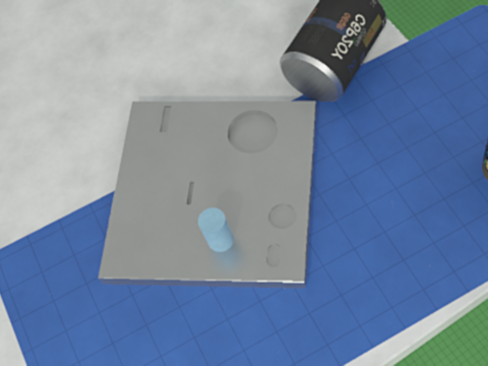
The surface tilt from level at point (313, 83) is 90 degrees.
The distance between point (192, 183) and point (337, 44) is 0.20m.
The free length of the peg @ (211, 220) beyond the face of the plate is 0.04m.
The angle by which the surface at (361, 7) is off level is 30 degrees.
